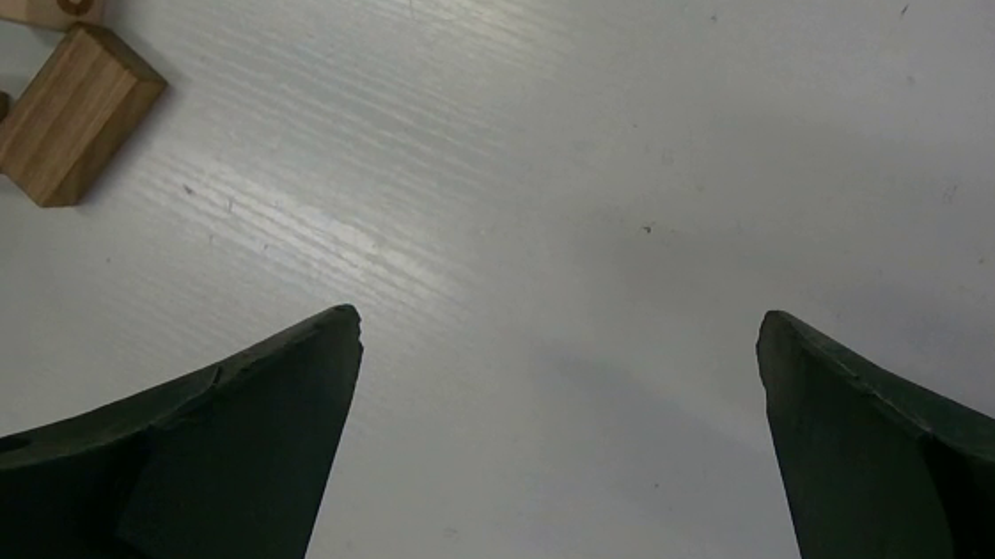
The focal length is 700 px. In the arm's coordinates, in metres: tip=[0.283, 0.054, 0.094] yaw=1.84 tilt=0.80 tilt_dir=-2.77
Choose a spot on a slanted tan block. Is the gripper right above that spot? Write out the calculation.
Slanted tan block: pixel (96, 89)
Where the gripper would land: (597, 272)
Gap right in the picture: about -0.168 m
Gap up in the picture: about 0.062 m
Picture right, in the arm's axes = (cos(yaw), sin(yaw)) = (cos(1.84), sin(1.84)) = (-0.266, 0.964)
Picture up, in the arm's axes = (-sin(yaw), cos(yaw)) = (-0.964, -0.266)
Move = gap right * picture right + gap up * picture up = -0.168 * (-0.266, 0.964) + 0.062 * (-0.964, -0.266) = (-0.015, -0.178) m
New position = tip + move = (0.283, 0.054) + (-0.015, -0.178) = (0.268, -0.124) m
Distance to move = sqrt((-0.015)^2 + (-0.178)^2) = 0.179 m
Lined up (within 0.02 m)? 0.179 >= 0.02, so no
